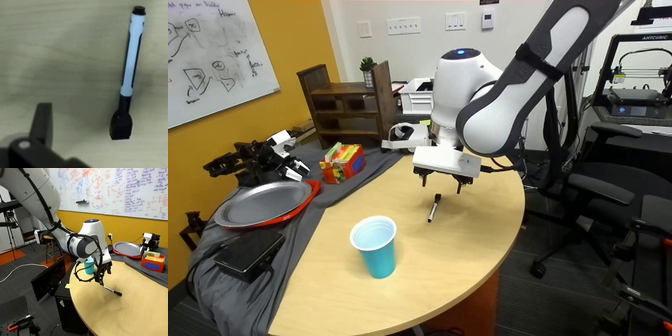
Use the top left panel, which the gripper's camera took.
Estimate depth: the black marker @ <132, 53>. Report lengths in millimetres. Depth: 244 millimetres.
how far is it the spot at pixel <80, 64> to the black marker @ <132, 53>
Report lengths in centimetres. Around 4 centimetres.
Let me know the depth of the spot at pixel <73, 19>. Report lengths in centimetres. 23 centimetres.
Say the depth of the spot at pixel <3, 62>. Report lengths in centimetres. 24 centimetres or so.
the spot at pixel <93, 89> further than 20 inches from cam No.
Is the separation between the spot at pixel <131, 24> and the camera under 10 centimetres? No.
